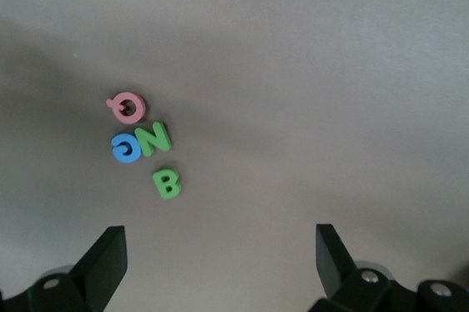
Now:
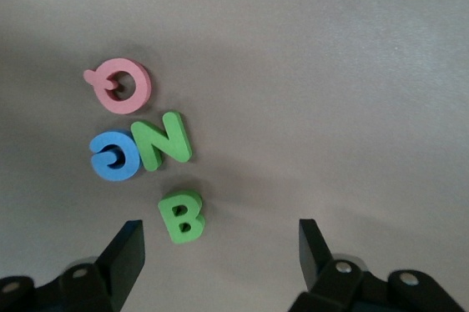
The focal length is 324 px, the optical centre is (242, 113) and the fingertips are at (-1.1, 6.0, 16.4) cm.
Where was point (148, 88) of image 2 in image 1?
[143, 109]
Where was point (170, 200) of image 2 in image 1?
[159, 173]
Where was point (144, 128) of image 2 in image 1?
[142, 132]
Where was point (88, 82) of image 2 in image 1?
[108, 106]
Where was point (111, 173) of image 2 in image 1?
[124, 158]
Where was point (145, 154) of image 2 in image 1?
[144, 147]
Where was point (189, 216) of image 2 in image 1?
[171, 182]
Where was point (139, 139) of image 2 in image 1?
[140, 138]
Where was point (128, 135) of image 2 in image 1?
[133, 136]
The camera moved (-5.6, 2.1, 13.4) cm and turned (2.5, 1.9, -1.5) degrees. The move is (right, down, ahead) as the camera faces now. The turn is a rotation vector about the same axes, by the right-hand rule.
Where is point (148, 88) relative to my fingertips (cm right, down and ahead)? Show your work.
In image 1: (143, 109)
Lens distortion: small
With the camera's turn undone = (143, 109) rotated by (-2.5, -1.9, 1.5) degrees = (131, 120)
Parallax in y = 120 - 88 = 32 px
Pixels from centre = 120 - 113 = 7 px
Depth = (focal length * move down - pixels from centre * move ahead) / parallax = (324 * 2.1 - 7 * 13.4) / 32 = (680.4 - 93.8) / 32 = 586.6 / 32 = 18.3 cm
Right of the camera = (x - centre x) * depth / focal length = (148 - 242) * 18.3 / 324 = -5.3 cm
Down from the camera = (y - centre y) * depth / focal length = (88 - 113) * 18.3 / 324 = -1.4 cm
From the fingertips = (right, down, depth) - fingertips = (-5.3, -1.4, 18.3) - (-1.1, 6.0, 16.4) = (-4.2, -7.4, 1.9) cm
Between the fingers? no
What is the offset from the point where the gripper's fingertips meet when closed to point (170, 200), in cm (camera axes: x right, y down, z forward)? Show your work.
In image 1: (159, 173)
Lens distortion: small
With the camera's turn undone = (159, 173) rotated by (-2.5, -1.9, 1.5) degrees = (145, 186)
Parallax in x = 145 - 170 = -25 px
Pixels from centre = 145 - 242 = -97 px
Depth = (focal length * move right - pixels from centre * move ahead) / parallax = (324 * (-5.6) - (-97) * 13.4) / (-25) = (-1814.4 - (-1299.8)) / (-25) = -514.6 / (-25) = 20.6 cm
Right of the camera = (x - centre x) * depth / focal length = (170 - 242) * 20.6 / 324 = -4.6 cm
Down from the camera = (y - centre y) * depth / focal length = (200 - 113) * 20.6 / 324 = 5.5 cm
From the fingertips = (right, down, depth) - fingertips = (-4.6, 5.5, 20.6) - (-1.1, 6.0, 16.4) = (-3.5, -0.5, 4.2) cm
Between the fingers? no
